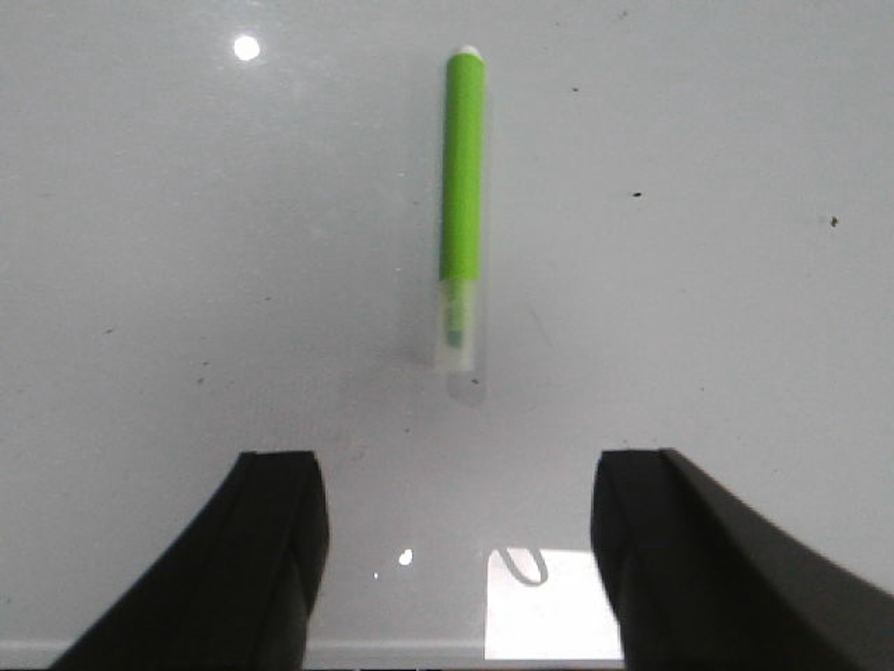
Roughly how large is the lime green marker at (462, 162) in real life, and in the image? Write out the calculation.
Actual span ~ 13.8 cm
Edge pixels: (455, 370), (467, 46)
Span in pixels = sqrt((467 - 455)**2 + (370 - 46)**2) = 324 px
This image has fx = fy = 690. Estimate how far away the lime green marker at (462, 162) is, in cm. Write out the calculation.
Depth = focal length * actual span / span in pixels = 690 * 13.8 / 324 = 29.4 cm
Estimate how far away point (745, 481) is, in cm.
26.9
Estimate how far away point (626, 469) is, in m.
0.106
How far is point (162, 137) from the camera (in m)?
0.289
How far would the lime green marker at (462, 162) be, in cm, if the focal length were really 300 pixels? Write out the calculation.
Depth = focal length * actual span / span in pixels = 300 * 13.8 / 324 = 12.8 cm
